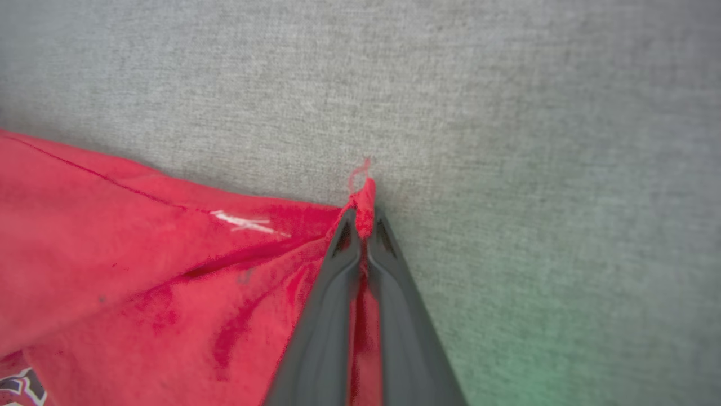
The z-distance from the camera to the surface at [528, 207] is 0.079 m.
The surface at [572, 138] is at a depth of 0.076 m.
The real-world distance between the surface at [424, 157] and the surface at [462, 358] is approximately 0.064 m.
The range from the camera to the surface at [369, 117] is 0.091 m.
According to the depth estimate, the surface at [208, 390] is 0.106 m from the camera.
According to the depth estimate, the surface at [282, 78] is 0.100 m from the camera.
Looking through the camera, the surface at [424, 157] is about 0.087 m away.
